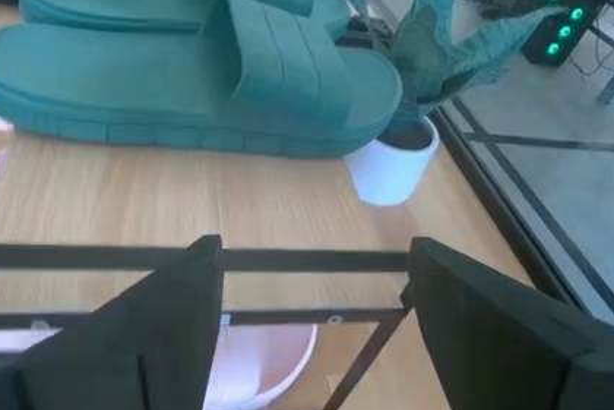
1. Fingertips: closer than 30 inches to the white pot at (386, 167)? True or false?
True.
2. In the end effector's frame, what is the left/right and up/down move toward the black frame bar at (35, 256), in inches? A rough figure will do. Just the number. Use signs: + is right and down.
[-4, 1]
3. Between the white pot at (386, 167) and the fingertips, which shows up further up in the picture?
The white pot at (386, 167).
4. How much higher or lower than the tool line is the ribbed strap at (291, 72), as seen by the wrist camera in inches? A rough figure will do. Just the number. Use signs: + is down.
-1
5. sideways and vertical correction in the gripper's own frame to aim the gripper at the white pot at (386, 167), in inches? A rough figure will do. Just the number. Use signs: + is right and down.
[4, 4]
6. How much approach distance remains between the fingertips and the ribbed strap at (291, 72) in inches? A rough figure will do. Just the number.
7
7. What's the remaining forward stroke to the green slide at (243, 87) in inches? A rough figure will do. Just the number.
6
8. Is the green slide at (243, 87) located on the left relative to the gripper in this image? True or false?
True.
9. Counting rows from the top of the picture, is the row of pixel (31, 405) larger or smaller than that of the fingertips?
Larger.
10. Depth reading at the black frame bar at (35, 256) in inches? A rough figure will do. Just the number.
7
